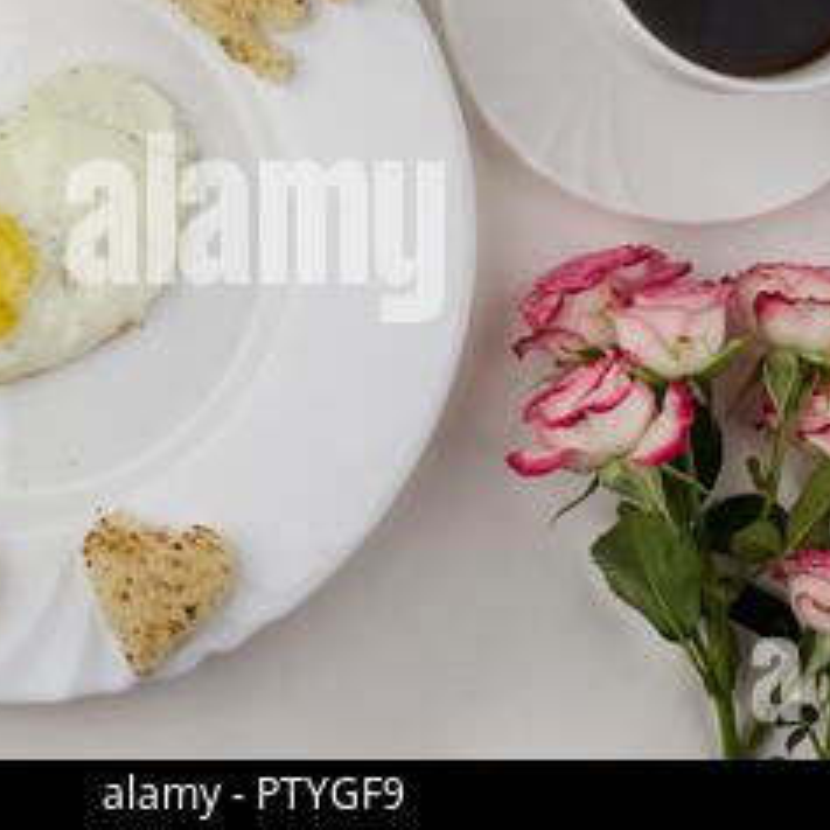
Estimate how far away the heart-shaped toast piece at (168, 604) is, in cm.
59.3
